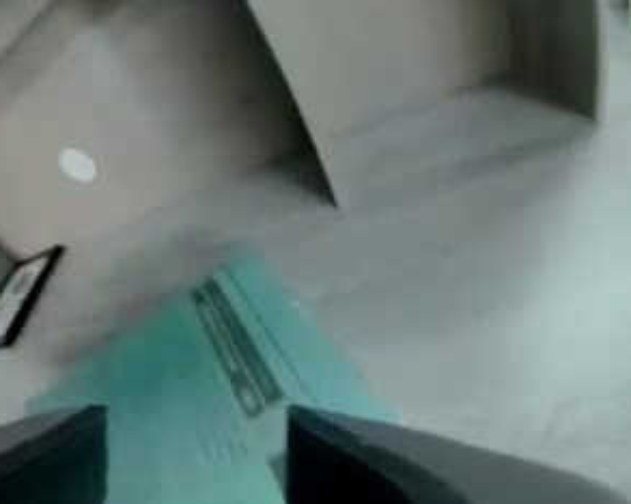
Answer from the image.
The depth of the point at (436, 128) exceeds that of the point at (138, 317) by 7 cm.
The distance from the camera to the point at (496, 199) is 27 cm.
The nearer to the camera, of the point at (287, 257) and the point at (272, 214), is the point at (287, 257).
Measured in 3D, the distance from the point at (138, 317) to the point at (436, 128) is 37 cm.
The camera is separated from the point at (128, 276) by 33 cm.
